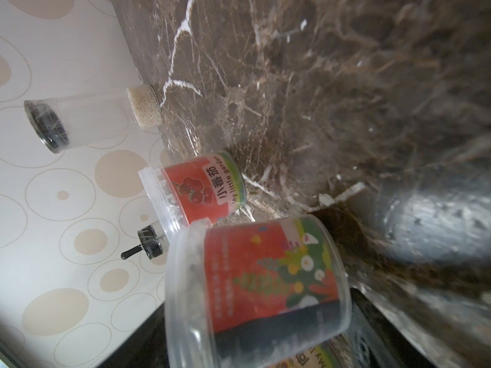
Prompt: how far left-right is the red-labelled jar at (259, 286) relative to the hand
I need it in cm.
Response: 0.3 cm to the left

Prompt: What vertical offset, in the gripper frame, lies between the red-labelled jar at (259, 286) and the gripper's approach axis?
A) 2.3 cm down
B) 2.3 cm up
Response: B

